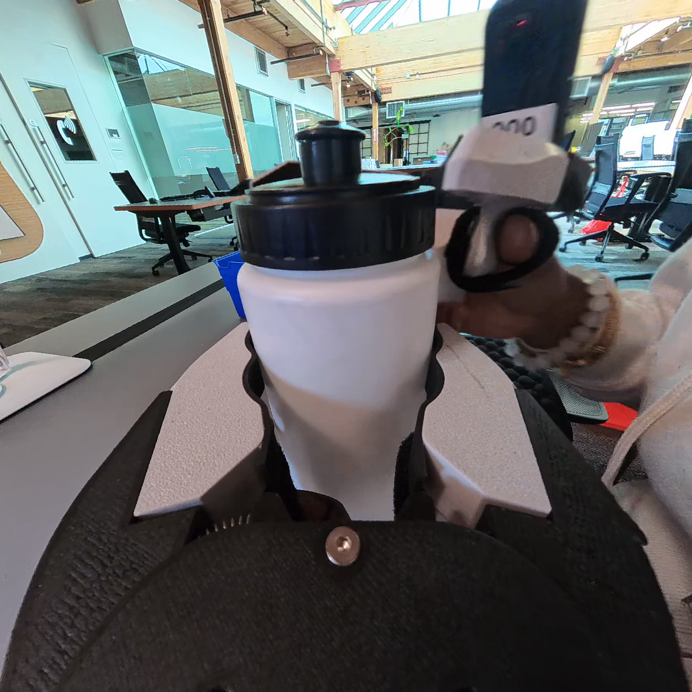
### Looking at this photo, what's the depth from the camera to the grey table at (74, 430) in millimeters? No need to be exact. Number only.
297

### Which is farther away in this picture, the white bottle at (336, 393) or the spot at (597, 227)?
spot at (597, 227)

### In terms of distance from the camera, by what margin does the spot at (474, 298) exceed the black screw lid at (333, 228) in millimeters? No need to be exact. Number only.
103

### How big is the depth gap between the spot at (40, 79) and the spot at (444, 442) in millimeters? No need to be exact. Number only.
3410

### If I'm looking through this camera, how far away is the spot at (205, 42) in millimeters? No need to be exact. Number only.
4713

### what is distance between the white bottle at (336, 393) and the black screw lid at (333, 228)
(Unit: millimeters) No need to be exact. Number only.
49

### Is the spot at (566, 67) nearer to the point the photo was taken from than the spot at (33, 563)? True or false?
True

